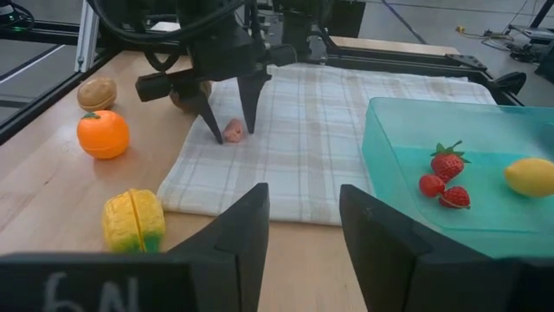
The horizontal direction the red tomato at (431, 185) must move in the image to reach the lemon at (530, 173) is right.
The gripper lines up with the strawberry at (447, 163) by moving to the right.
